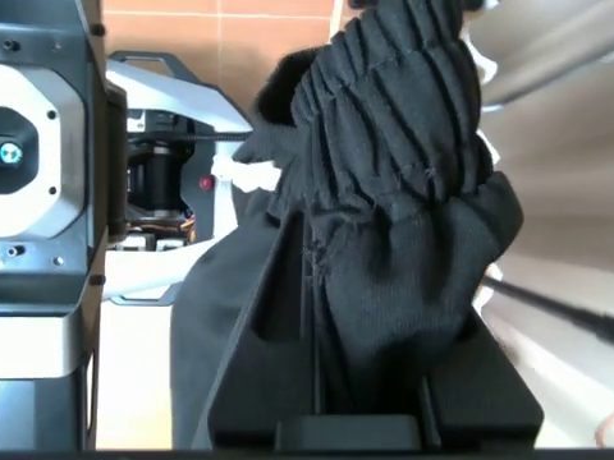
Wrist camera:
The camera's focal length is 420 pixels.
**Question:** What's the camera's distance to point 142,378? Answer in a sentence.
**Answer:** I'd estimate 1276 mm.

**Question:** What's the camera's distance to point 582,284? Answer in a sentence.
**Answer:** I'd estimate 863 mm.

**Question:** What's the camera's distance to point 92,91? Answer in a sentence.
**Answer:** I'd estimate 358 mm.

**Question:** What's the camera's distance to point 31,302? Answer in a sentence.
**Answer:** I'd estimate 355 mm.

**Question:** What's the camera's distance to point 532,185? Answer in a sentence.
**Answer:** I'd estimate 1041 mm.

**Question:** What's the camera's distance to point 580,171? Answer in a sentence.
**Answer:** I'd estimate 847 mm.

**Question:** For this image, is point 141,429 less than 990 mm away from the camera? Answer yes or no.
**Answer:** no

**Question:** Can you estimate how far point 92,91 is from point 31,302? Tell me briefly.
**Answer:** Approximately 189 mm.

